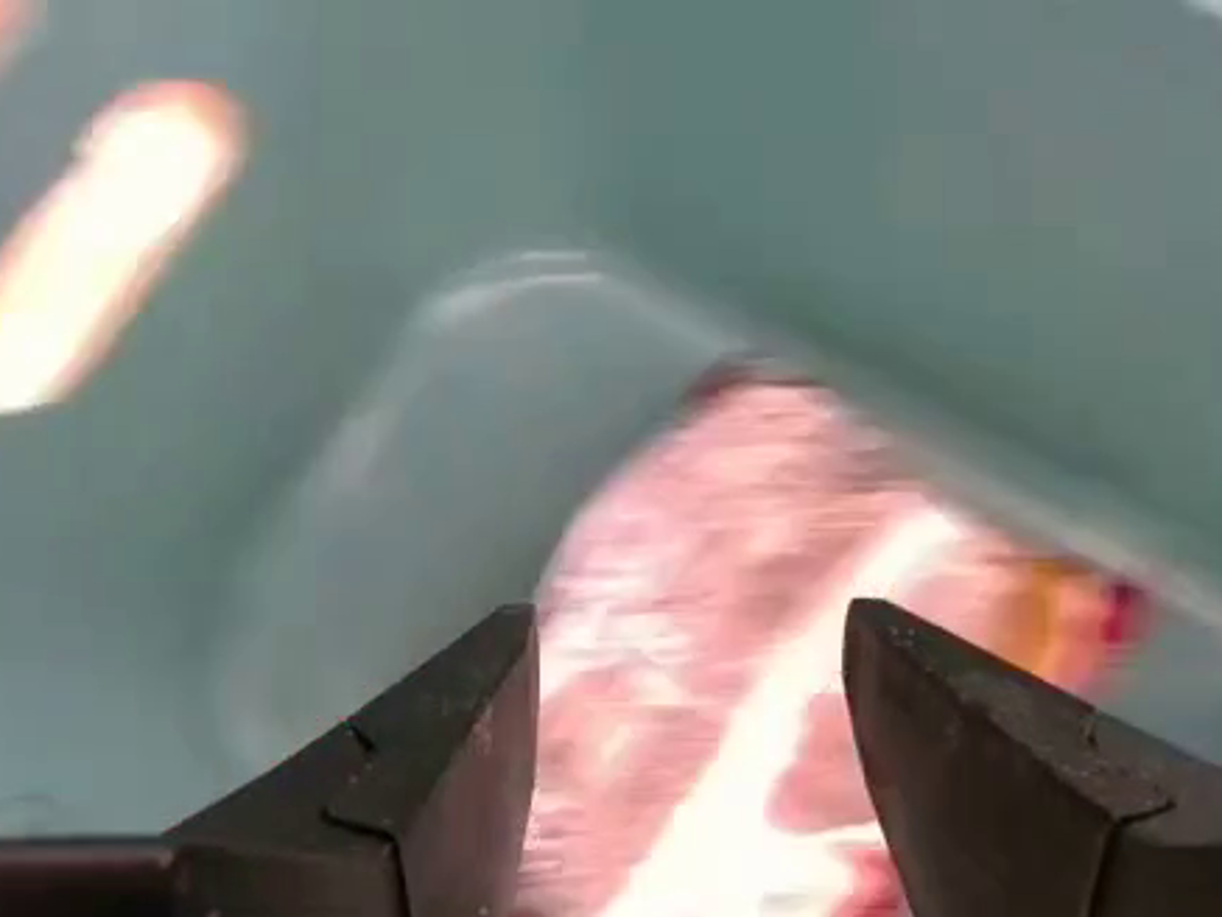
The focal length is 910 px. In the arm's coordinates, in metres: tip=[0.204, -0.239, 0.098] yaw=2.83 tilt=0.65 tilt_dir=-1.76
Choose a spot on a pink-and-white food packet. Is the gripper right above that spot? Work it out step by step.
Pink-and-white food packet: pixel (753, 672)
Spot straight below the gripper: (712, 701)
Offset right in the image ≈ 0.010 m
Offset up in the image ≈ 0.006 m
Image right, in the arm's axes = (cos(yaw), sin(yaw)) = (cos(2.83), sin(2.83)) = (-0.952, 0.307)
Image up, in the arm's axes = (-sin(yaw), cos(yaw)) = (-0.307, -0.952)
Move = offset right × image right + offset up × image up = 0.010 × (-0.952, 0.307) + 0.006 × (-0.307, -0.952) = (-0.011, -0.003) m
Target = tip + move = (0.204, -0.239) + (-0.011, -0.003) = (0.193, -0.242) m
Distance to move = √((-0.011)² + (-0.003)²) = 0.011 m
Lined up (within 0.02 m)? 0.011 < 0.02, so yes
